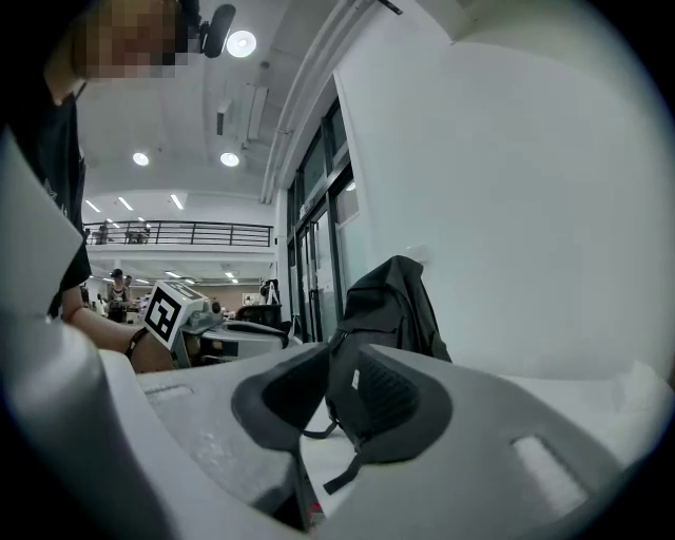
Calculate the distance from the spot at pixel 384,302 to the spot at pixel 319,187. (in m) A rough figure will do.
3.14 meters
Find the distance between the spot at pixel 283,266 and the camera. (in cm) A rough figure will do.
425 centimeters
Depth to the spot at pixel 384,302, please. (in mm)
312 millimeters
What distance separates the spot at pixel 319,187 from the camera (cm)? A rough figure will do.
295 centimeters
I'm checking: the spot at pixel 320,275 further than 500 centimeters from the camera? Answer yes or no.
no
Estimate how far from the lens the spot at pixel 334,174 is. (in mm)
2006 millimeters
